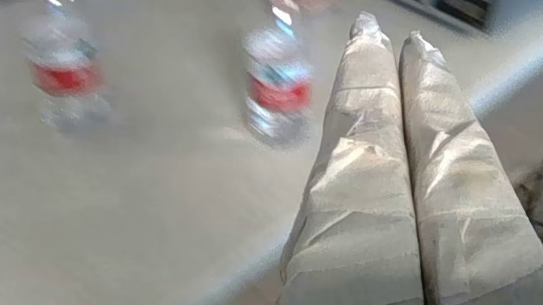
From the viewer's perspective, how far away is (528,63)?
72.1cm

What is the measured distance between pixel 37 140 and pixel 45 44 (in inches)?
4.98

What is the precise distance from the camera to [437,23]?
0.772 metres

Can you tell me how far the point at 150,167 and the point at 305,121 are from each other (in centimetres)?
16.9

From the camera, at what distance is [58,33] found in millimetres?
534

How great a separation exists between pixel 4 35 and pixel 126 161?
307 mm

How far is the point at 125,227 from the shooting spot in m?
0.539

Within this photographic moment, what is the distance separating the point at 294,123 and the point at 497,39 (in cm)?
35.5

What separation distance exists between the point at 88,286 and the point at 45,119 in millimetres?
233

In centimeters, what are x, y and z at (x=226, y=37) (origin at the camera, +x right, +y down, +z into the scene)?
(-6.1, -16.2, 77.7)

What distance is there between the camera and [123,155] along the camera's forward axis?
0.607 meters

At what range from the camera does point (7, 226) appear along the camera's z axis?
0.541 metres

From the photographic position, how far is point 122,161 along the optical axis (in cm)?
60.1

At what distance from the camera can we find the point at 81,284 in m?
0.496

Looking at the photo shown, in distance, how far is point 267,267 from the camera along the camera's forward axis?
20.22 inches

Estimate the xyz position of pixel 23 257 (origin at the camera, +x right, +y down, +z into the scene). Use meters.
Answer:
(-0.209, 0.087, 0.517)

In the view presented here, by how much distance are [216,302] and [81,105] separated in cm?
25.8

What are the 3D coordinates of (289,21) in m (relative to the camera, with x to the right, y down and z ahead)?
(0.017, -0.125, 0.523)
